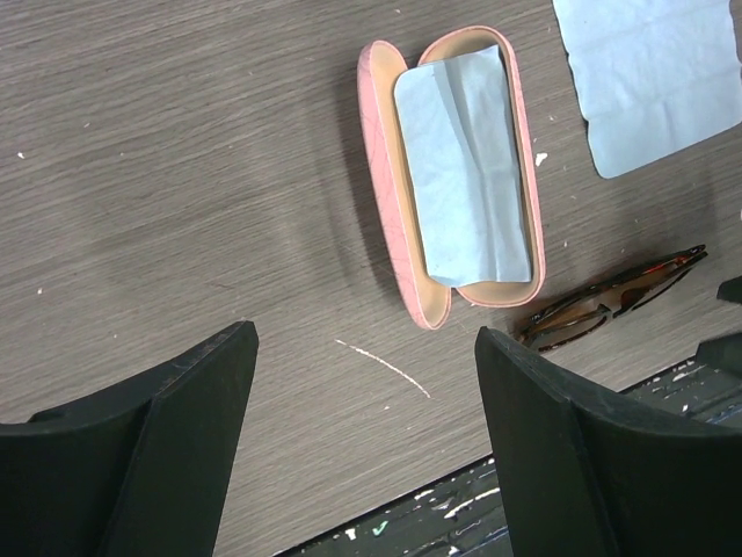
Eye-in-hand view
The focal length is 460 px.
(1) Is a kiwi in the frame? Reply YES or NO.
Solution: NO
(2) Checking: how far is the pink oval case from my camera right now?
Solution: around 23.3 cm
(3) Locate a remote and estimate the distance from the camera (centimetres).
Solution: I can't see the remote here.
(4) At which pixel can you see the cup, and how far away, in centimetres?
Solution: I don't see any cup in this image.
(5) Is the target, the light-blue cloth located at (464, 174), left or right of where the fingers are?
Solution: right
